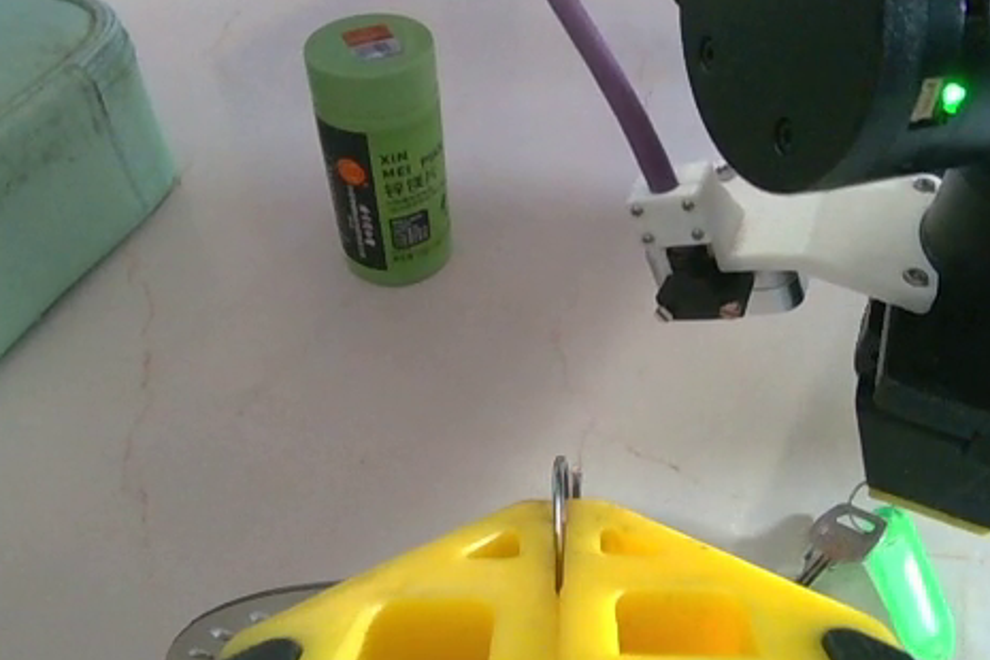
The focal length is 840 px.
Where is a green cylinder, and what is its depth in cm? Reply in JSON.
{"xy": [369, 64], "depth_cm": 30.9}
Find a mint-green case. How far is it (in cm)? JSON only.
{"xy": [20, 160], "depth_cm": 32.1}
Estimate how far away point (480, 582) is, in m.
0.07
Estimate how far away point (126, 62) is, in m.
0.37
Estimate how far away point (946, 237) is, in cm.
18.9
